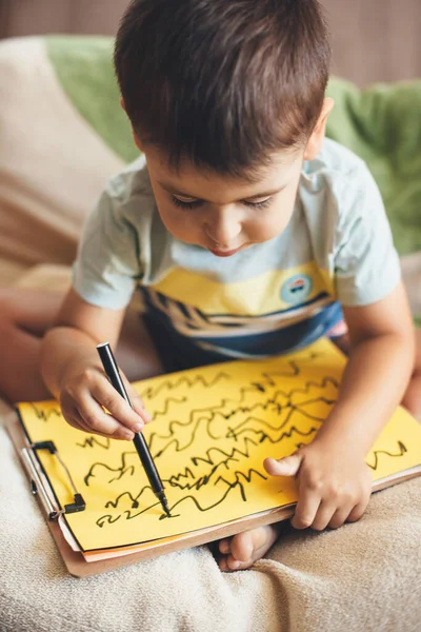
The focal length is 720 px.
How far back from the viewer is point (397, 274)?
0.77 m

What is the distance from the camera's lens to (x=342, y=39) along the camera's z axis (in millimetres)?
1365

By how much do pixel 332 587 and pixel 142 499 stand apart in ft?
0.60

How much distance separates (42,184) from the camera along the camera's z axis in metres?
1.10

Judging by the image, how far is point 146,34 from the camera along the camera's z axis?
1.84 ft

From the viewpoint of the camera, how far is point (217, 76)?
0.53 metres

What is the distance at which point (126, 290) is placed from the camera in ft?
2.61

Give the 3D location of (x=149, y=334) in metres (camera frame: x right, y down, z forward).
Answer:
(-0.08, 0.02, 0.97)

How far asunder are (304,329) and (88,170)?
0.44 meters

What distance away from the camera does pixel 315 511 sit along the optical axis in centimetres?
64

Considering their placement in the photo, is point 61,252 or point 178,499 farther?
point 61,252

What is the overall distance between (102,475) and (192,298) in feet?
0.75

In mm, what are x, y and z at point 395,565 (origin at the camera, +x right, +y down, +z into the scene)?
(156, 211, 607)

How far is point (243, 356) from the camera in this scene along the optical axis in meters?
0.88

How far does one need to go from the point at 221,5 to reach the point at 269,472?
0.39 meters

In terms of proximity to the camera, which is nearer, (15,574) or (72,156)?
(15,574)

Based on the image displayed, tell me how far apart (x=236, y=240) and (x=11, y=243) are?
61 centimetres

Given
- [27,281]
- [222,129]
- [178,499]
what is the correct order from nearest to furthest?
[222,129] → [178,499] → [27,281]

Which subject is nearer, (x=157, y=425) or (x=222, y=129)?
(x=222, y=129)

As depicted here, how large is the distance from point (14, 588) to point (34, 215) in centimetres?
65

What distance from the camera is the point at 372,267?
748mm

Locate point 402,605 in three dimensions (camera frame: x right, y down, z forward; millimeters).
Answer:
(162, 244, 606)

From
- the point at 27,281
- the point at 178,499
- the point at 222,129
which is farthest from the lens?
the point at 27,281
